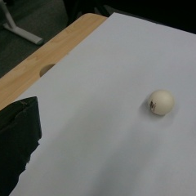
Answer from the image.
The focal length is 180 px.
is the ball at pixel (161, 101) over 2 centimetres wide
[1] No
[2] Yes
[2] Yes
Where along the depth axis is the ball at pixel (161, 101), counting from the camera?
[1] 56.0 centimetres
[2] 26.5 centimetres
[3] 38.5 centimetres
[2] 26.5 centimetres
